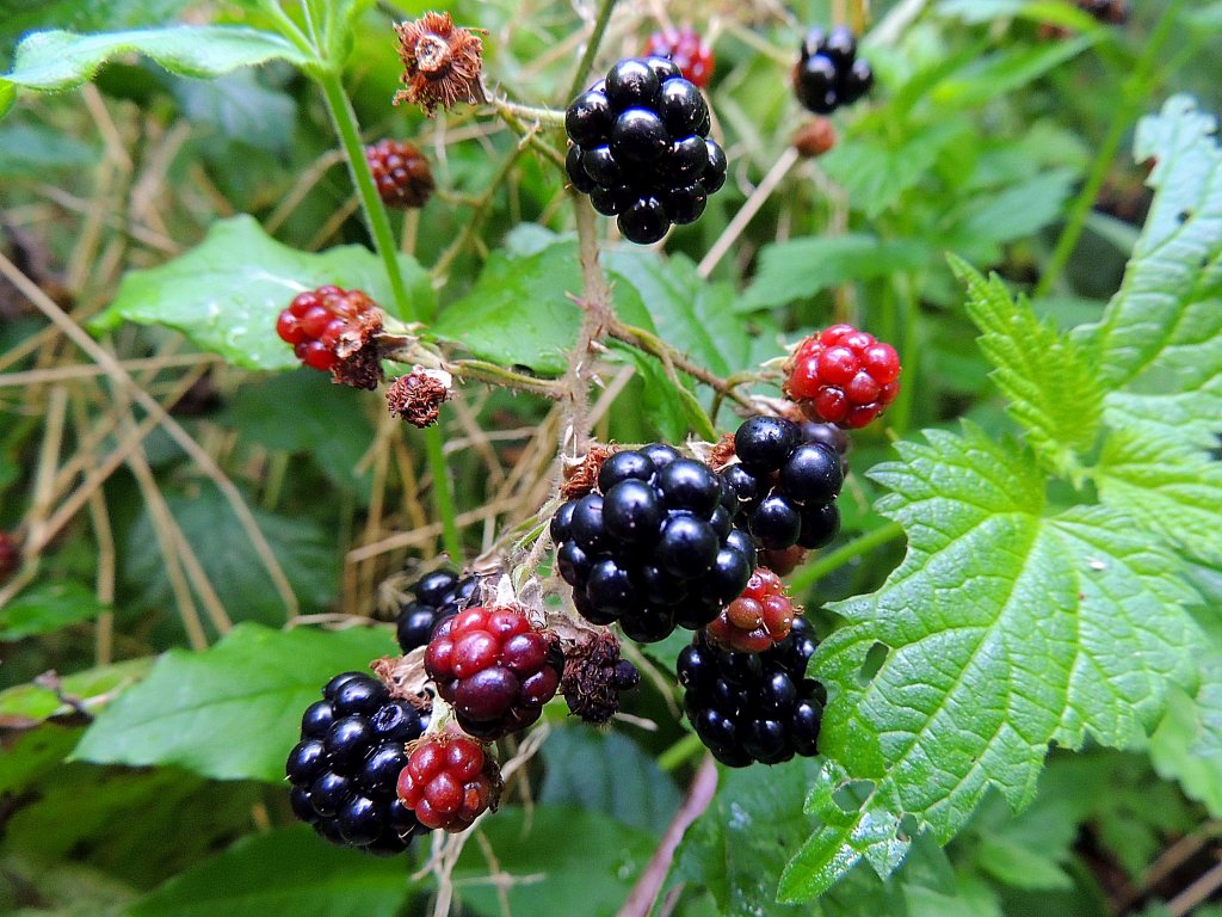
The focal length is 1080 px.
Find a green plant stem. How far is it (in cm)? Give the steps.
Location: (394, 277)
Edge pixels: (327, 68), (460, 557)
Span in the image = √((460 − 327)² + (557 − 68)²) = 507 px
Real span ≈ 6.2 cm
Depth = focal length × real span / span in the image = 1080 × 6.2 / 507 = 13.2 cm
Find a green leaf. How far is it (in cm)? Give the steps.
Location: (983, 650)
Edge pixels: (801, 896), (1093, 510)
Span in the image = √((1093 − 801)² + (896 − 510)²) = 484 px
Real span ≈ 4.9 cm
Depth = focal length × real span / span in the image = 1080 × 4.9 / 484 = 10.9 cm
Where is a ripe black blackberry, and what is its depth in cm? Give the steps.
Location: (652, 546)
Edge pixels: (556, 511), (747, 577)
Span in the image = √((747 − 556)² + (577 − 511)²) = 202 px
Real span ≈ 1.7 cm
Depth = focal length × real span / span in the image = 1080 × 1.7 / 202 = 9.1 cm
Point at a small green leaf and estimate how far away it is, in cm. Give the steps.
Location: (246, 291)
Edge pixels: (94, 320), (421, 271)
Span in the image = √((421 − 94)² + (320 − 271)²) = 331 px
Real span ≈ 4.4 cm
Depth = focal length × real span / span in the image = 1080 × 4.4 / 331 = 14.4 cm
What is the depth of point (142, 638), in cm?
18.5
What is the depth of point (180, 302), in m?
0.14
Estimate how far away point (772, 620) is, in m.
0.10
